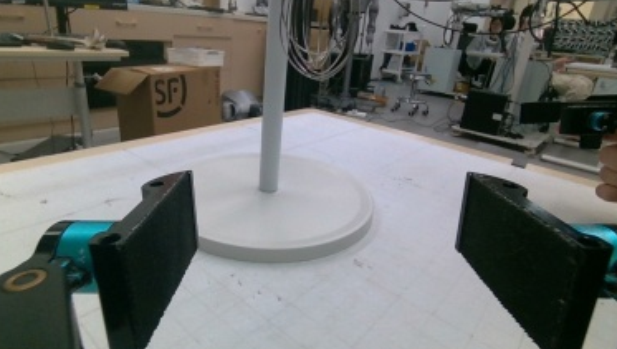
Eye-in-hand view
Of the two, the spot at pixel <523, 152> and the spot at pixel <308, 126>, the farther is the spot at pixel <523, 152>.
Seen from the camera, the spot at pixel <429, 166> lies at a depth of 52.2cm.
Of the spot at pixel <110, 151> and the spot at pixel <248, 42>, the more distant from the viewpoint is the spot at pixel <248, 42>.
Of the spot at pixel <318, 344> and the spot at pixel <396, 20>, the camera is closer to the spot at pixel <318, 344>.
The actual distance between the spot at pixel <429, 166> and the spot at pixel <318, 344> is close to 37.7cm.
